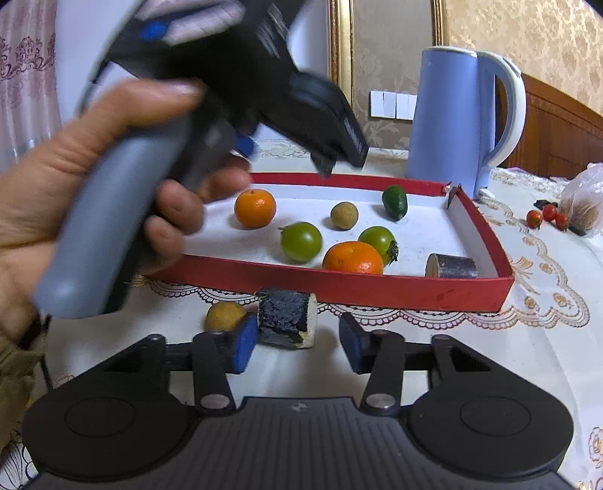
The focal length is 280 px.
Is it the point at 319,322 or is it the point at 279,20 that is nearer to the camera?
the point at 279,20

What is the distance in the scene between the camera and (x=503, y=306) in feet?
0.611

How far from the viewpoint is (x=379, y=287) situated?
183 mm

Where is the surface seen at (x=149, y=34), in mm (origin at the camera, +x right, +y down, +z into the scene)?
(-58, -84, 73)

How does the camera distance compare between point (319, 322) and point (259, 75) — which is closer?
point (259, 75)

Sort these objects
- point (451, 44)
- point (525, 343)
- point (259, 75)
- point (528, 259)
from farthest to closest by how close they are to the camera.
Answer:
point (451, 44)
point (528, 259)
point (525, 343)
point (259, 75)

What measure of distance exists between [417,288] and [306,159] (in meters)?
0.421

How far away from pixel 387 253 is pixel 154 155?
0.603 feet

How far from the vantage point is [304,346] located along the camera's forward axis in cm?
16.3

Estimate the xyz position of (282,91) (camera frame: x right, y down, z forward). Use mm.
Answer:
(-7, -71, 111)

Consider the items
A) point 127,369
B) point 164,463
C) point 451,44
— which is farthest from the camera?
point 451,44

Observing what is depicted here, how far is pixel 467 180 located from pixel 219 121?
0.384 metres

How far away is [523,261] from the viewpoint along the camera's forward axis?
23.6cm

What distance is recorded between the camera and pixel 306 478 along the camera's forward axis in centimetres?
3.6

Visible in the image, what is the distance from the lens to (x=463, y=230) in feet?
0.901

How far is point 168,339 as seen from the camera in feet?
0.579

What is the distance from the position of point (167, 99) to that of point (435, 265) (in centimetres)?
19.1

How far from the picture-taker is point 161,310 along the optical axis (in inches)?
7.87

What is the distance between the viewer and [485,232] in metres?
0.231

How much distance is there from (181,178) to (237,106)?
42mm

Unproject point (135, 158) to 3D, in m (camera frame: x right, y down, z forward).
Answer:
(-0.059, -0.034, 0.086)

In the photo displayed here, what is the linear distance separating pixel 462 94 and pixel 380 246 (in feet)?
0.945

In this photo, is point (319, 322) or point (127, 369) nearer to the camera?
point (127, 369)
